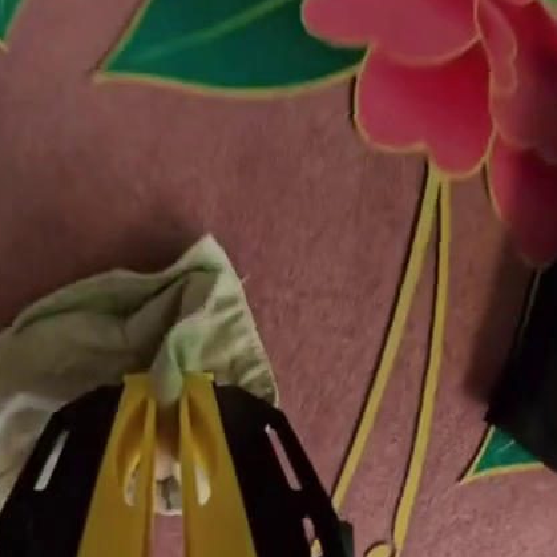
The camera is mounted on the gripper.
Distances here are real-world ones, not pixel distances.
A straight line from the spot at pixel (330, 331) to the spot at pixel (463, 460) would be 9.5 centimeters long.
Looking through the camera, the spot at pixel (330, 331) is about 17.2 centimeters away.
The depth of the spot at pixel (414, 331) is 17.5 centimeters.
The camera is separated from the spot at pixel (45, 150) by 17.6 centimeters.
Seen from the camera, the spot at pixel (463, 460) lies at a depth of 16.8 centimeters.
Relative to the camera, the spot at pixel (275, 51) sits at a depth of 19.0 centimeters.
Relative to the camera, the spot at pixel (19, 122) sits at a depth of 17.8 centimeters.
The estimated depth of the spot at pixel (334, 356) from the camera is 17.1 centimeters.
